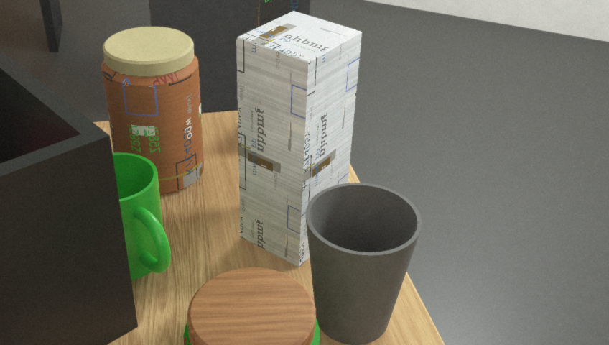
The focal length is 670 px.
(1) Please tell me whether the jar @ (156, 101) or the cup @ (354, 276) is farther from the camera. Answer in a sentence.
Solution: It's the jar.
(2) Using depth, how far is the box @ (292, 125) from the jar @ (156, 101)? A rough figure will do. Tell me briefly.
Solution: ~15 centimetres
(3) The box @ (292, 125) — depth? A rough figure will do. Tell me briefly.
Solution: 50 centimetres, roughly.
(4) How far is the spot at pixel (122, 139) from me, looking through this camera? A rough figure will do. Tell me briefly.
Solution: 61 centimetres.
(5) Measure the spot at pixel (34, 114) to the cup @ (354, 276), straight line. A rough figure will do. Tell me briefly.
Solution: Estimated: 25 centimetres.
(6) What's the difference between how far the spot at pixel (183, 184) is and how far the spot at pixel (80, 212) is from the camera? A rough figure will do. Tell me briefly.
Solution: 22 centimetres, approximately.
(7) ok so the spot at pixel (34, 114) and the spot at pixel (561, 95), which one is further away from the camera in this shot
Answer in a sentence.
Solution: The farther one is the spot at pixel (561, 95).
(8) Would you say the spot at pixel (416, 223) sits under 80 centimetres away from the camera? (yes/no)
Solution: Yes.
